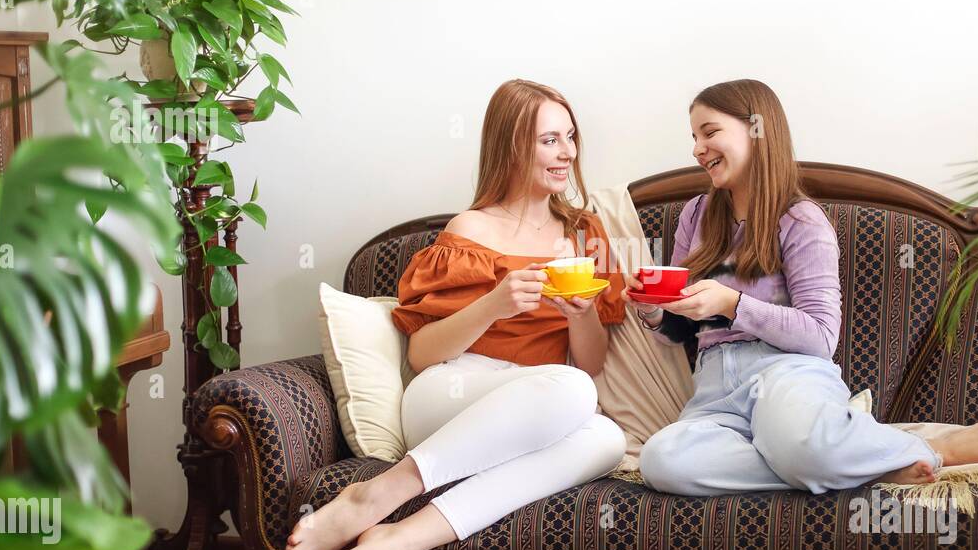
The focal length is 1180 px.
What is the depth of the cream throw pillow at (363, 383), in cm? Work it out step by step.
Endpoints: (359, 296), (375, 459)
Real size ≈ 35.4 cm
Size in the image = √((375 - 359)² + (459 - 296)²) = 164 px
Distance = focal length × real size / size in the image = 1180 × 35.4 / 164 = 254.7 cm
